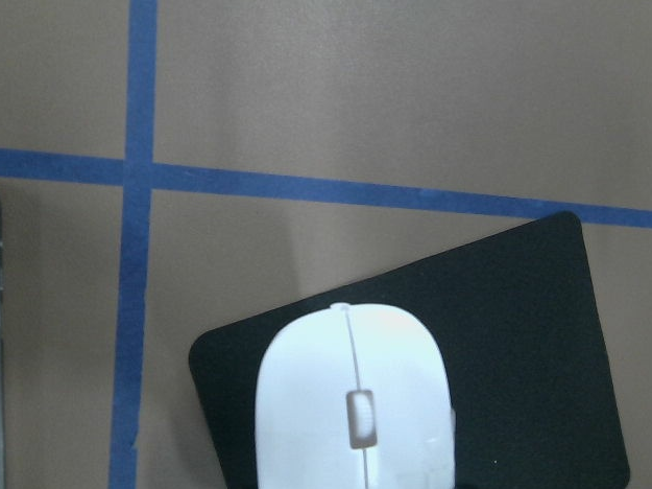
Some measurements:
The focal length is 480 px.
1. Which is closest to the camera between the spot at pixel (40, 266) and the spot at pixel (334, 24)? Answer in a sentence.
That's the spot at pixel (40, 266).
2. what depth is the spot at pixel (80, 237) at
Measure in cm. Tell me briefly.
Roughly 17.8 cm.
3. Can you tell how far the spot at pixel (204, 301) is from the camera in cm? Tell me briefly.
Approximately 19.4 cm.
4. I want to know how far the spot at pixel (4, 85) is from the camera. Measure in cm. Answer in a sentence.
I'd say 16.9 cm.
